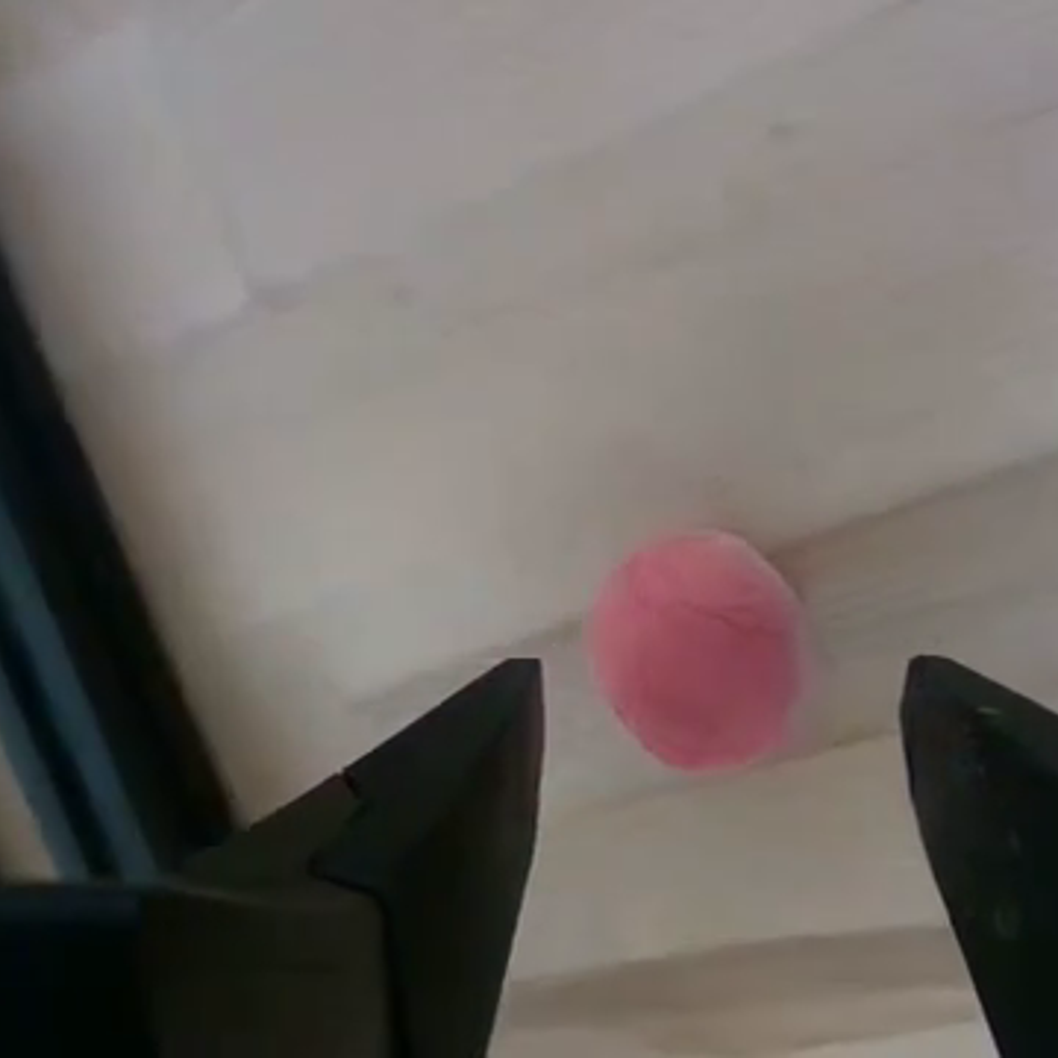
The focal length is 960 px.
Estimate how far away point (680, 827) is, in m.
0.152
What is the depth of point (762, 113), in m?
0.132
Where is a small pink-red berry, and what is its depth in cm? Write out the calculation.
Position in the image: (695, 648)
Edge pixels: (695, 533), (695, 771)
Size in pixels = 771 - 533 = 238 px
Real size ≈ 3.3 cm
Depth = focal length · real size / size in pixels = 960 · 3.3 / 238 = 13.3 cm
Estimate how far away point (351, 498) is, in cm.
15.5
